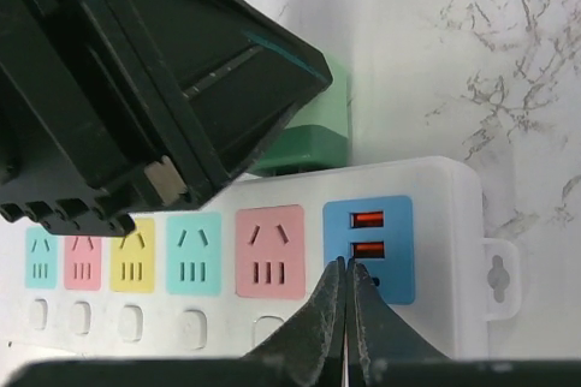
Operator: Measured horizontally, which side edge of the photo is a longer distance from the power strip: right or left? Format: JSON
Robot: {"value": "right"}
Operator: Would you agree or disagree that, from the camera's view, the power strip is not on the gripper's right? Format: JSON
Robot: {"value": "agree"}
